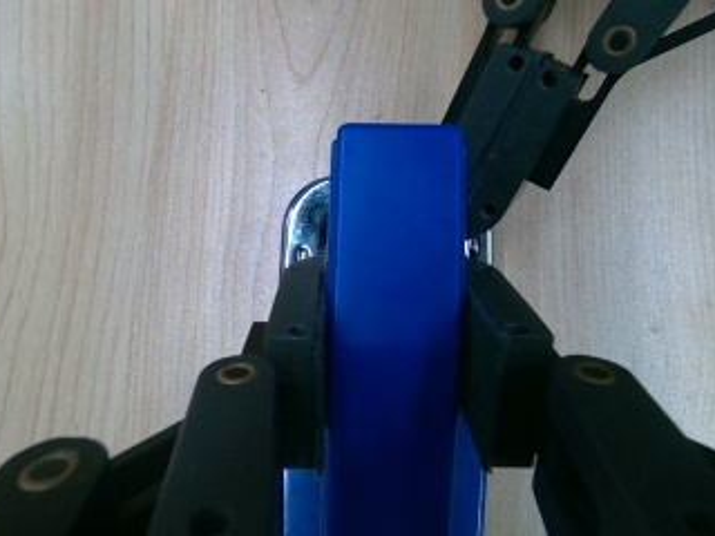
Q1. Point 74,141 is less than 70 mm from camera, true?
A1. No.

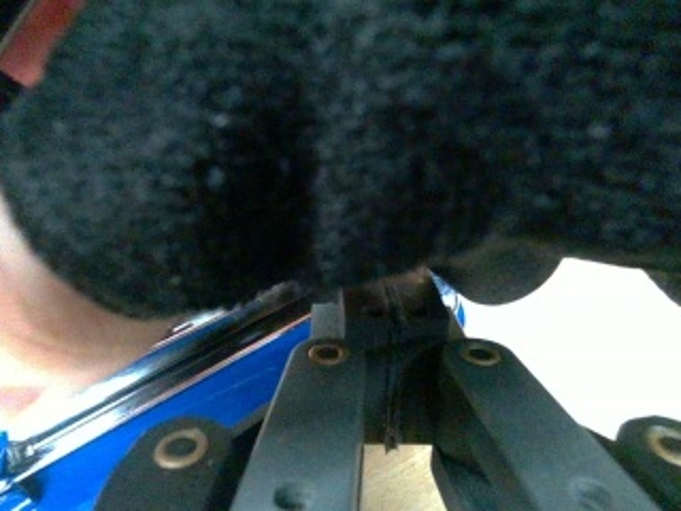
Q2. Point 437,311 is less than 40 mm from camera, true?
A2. No.

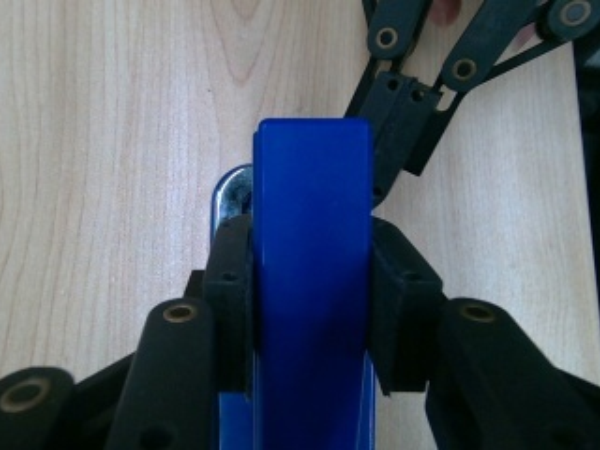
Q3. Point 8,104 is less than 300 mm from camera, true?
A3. Yes.

